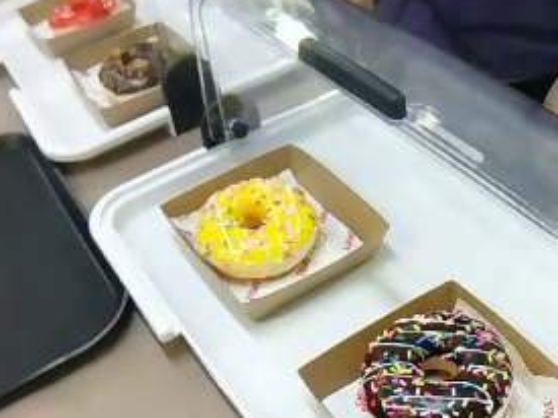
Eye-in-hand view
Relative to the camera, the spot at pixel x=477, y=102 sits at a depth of 385 mm.
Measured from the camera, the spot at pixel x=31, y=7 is 969 mm away.
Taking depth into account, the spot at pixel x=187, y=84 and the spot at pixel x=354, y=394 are 367 mm apart.
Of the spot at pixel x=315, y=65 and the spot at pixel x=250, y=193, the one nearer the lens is the spot at pixel x=315, y=65.
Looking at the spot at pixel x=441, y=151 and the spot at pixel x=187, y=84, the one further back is the spot at pixel x=187, y=84.
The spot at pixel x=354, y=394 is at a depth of 461 mm.
